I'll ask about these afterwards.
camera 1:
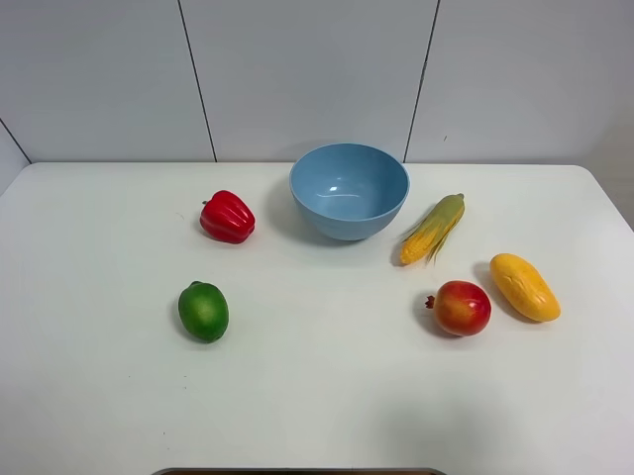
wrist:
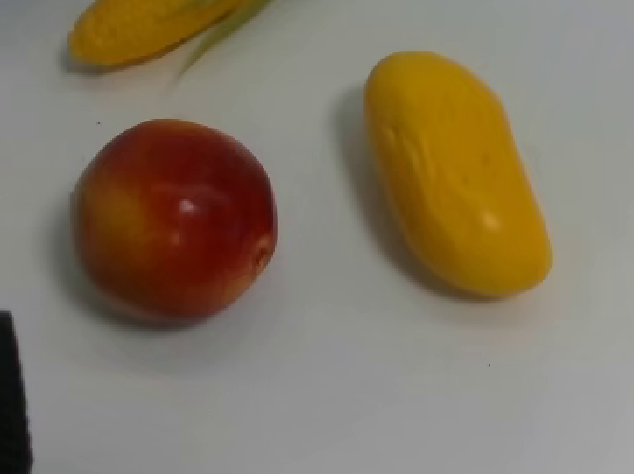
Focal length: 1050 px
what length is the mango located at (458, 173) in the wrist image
Roughly 0.114 m at its longest.

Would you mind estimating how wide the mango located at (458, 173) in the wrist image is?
My estimate is 0.059 m.

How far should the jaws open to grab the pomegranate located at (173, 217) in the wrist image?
Probably around 0.075 m.

